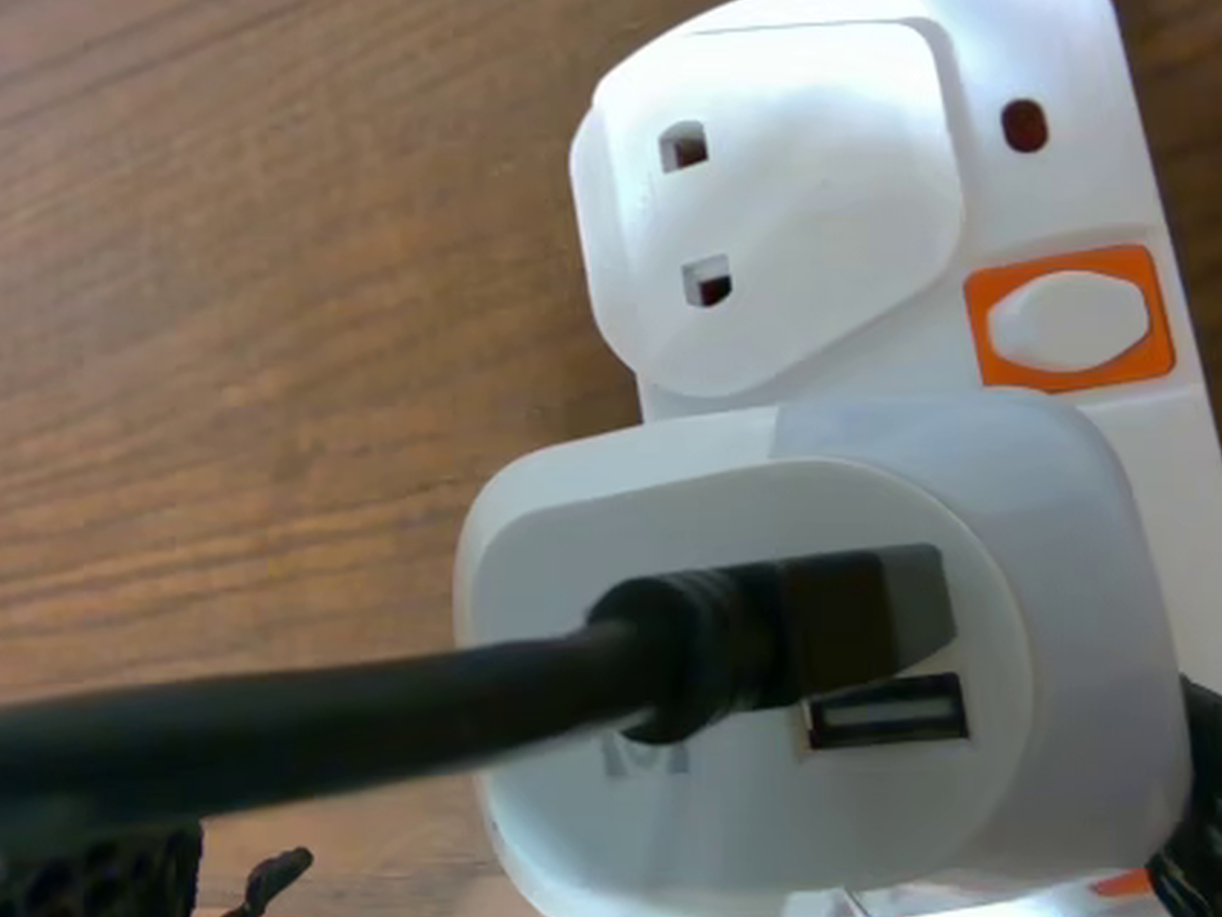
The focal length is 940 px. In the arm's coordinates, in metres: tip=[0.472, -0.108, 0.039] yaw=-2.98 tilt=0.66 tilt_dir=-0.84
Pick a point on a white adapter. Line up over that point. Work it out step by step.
White adapter: pixel (704, 837)
Where the gripper would land: (626, 803)
Gap right in the image ≈ 0.010 m
Gap up in the image ≈ -0.001 m
Image right, in the arm's axes = (cos(yaw), sin(yaw)) = (cos(-2.98), sin(-2.98)) = (-0.987, -0.161)
Image up, in the arm's axes = (-sin(yaw), cos(yaw)) = (0.161, -0.987)
Move = gap right × image right + gap up × image up = 0.010 × (-0.987, -0.161) + (-0.001) × (0.161, -0.987) = (-0.010, -0.001) m
New position = tip + move = (0.472, -0.108) + (-0.010, -0.001) = (0.462, -0.109) m
Length of the move = √((-0.010)² + (-0.001)²) = 0.010 m
Already lined up (within 0.02 m)? 0.010 < 0.02, so yes
